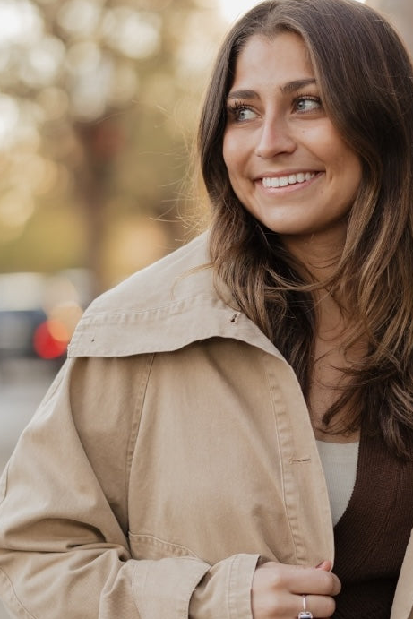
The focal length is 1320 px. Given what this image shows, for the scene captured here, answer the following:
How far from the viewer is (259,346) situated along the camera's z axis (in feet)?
5.93

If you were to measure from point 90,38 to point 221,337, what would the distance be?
50.1ft

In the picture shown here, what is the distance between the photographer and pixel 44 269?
7848 centimetres

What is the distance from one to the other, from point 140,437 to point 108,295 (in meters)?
0.21

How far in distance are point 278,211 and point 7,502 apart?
0.57m

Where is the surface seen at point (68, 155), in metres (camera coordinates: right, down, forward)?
(-1.80, -2.01, 17.82)

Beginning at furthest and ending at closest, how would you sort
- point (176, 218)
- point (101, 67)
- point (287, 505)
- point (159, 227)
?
point (159, 227)
point (101, 67)
point (176, 218)
point (287, 505)

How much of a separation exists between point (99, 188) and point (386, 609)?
1626cm

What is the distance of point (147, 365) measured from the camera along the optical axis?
73.5 inches

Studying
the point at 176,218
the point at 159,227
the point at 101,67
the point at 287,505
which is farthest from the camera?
the point at 159,227

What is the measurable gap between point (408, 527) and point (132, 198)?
65.5 ft

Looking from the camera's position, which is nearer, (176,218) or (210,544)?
(210,544)

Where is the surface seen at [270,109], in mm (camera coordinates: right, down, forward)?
(92, -285, 1925)

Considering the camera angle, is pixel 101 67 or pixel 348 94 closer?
pixel 348 94

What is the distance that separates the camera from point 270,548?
5.95ft

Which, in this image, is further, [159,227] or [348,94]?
[159,227]

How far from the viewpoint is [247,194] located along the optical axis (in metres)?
1.98

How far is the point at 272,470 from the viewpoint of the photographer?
1.81m

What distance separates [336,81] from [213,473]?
575mm

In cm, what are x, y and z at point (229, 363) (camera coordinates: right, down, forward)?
(3, 8, 187)

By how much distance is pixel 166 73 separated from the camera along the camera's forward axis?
17276 millimetres

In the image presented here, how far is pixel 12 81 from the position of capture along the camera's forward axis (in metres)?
16.9

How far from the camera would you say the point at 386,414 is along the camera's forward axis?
1.87 meters
